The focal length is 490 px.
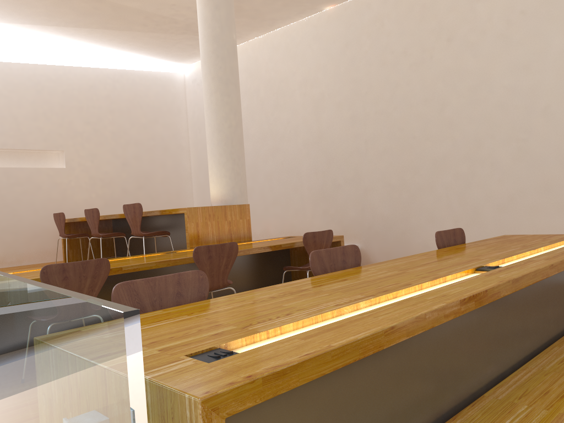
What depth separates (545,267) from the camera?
1.94 metres

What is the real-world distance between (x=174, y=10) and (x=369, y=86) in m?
2.70

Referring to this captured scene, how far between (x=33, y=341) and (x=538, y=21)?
16.5 feet

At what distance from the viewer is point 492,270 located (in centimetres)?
192

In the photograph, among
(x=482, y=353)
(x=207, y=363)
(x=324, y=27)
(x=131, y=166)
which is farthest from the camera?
(x=131, y=166)

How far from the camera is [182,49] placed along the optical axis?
786 centimetres

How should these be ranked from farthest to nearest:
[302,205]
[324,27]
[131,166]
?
[131,166]
[302,205]
[324,27]

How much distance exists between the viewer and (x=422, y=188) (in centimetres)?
557

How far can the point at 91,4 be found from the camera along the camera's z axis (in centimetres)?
603

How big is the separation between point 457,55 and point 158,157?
5204 mm

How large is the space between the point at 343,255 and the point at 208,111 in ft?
11.5

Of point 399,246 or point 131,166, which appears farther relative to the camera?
point 131,166

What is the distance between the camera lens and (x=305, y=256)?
5.16 meters

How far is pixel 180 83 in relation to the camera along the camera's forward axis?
28.9 feet

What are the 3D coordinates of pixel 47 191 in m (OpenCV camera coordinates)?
(-3.43, -0.29, 7.14)

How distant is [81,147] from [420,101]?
199 inches

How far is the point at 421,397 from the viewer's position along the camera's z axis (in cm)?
128

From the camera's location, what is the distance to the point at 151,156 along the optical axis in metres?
8.34

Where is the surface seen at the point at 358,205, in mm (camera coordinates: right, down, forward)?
(973, -81, 6233)

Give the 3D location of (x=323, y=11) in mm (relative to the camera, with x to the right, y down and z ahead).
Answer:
(544, -2656, 6479)

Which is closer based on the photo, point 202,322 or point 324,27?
point 202,322

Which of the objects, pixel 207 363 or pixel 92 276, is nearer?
pixel 207 363

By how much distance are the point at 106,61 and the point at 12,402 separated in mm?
7536
